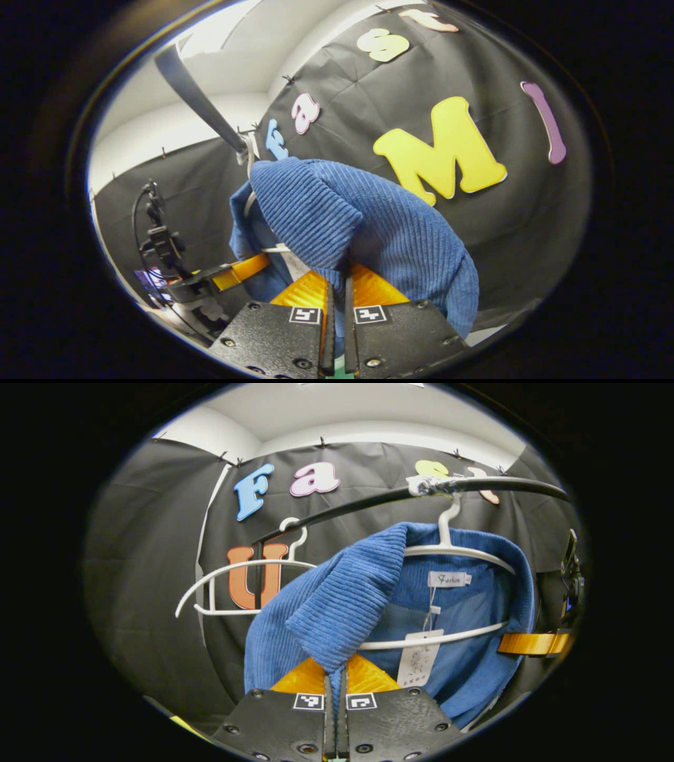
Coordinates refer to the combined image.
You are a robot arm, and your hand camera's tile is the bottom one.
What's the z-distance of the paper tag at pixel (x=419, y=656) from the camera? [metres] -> 0.139
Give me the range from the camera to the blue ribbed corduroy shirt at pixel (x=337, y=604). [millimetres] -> 104
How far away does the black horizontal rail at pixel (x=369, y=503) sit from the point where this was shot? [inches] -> 7.0
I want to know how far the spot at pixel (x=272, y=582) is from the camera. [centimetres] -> 58.8
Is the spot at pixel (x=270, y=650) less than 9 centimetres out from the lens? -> nope
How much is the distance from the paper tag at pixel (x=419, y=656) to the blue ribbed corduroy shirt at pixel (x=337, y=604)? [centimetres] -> 11.9
